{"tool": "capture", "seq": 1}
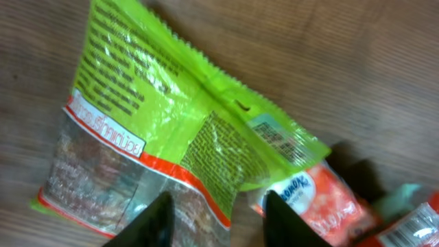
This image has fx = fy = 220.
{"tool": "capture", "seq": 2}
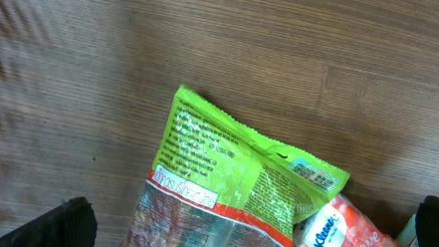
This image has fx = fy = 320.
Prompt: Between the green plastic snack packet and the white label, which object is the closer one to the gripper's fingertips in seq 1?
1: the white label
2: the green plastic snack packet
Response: 2

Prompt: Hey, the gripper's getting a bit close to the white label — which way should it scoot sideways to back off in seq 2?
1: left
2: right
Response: 1

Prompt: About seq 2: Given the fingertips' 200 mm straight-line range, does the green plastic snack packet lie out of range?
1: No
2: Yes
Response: 1

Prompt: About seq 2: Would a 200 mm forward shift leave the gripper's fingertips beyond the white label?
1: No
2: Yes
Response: 2

